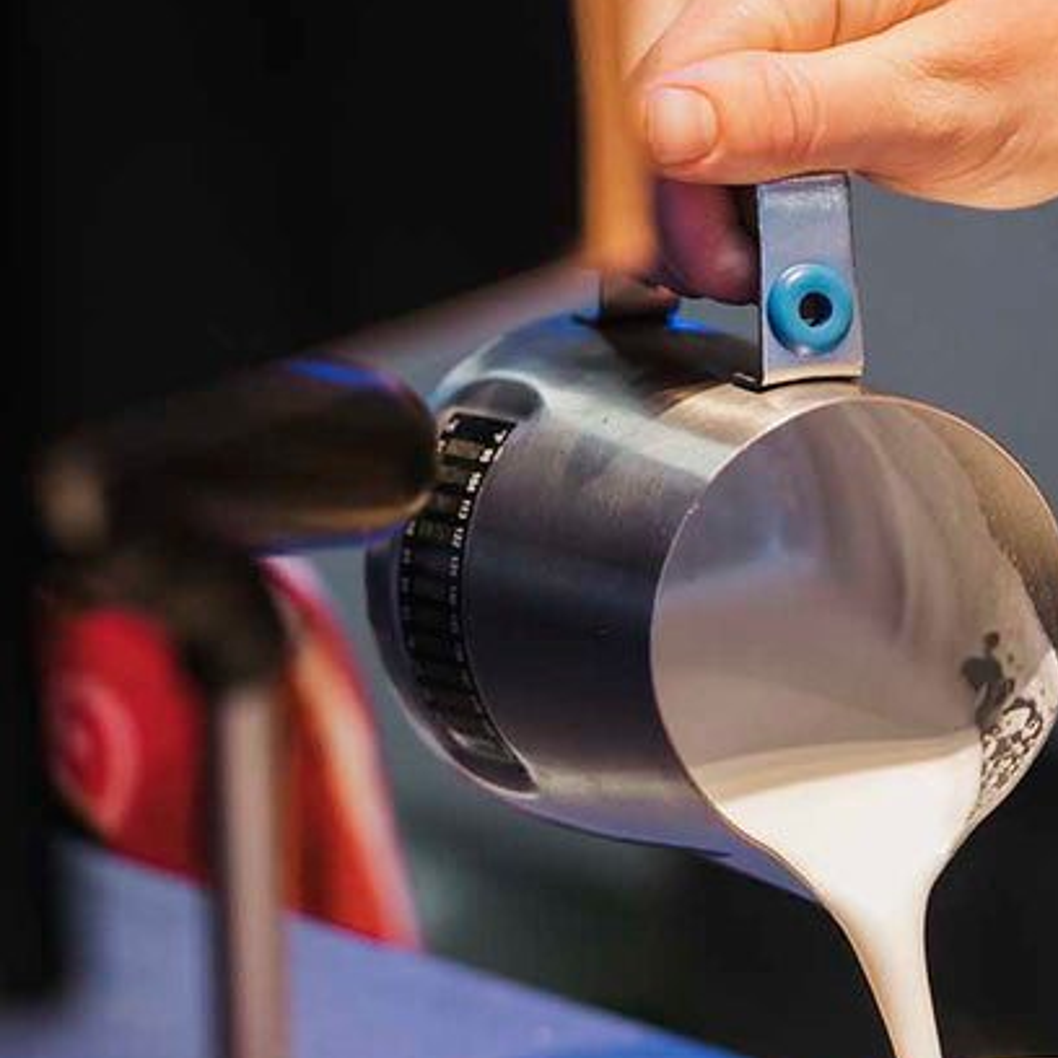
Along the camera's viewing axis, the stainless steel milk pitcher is 32.2 in out.
